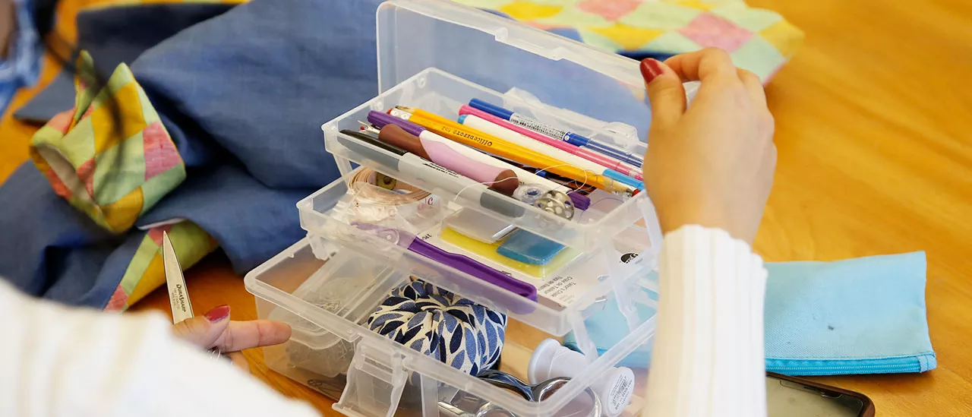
What distance is there between the yellow pencil @ 509,149 and the scissors @ 178,288?

The yellow pencil @ 509,149 and the scissors @ 178,288 are 8.0 in apart.

Could you check which is nearer to the camera, the spot at pixel 305,92 or the purple handled tool @ 453,260?

Checking the spot at pixel 305,92 against the purple handled tool @ 453,260, the one with less depth is the purple handled tool @ 453,260.

Could you estimate how far the yellow pencil @ 509,149 is from the camera?

The distance between the camera and the yellow pencil @ 509,149 comes out to 27.4 in.

At what distance from the camera does the blue pen appear?

The range from the camera to the blue pen is 28.6 in.

If I drew a straight line from the purple handled tool @ 453,260 to the light blue zippered pouch @ 830,319, how long would it be?

Between the purple handled tool @ 453,260 and the light blue zippered pouch @ 830,319, the distance is 9.2 in.

I'd like the distance from the camera to the scissors @ 178,288.

The scissors @ 178,288 sit 29.0 in from the camera.

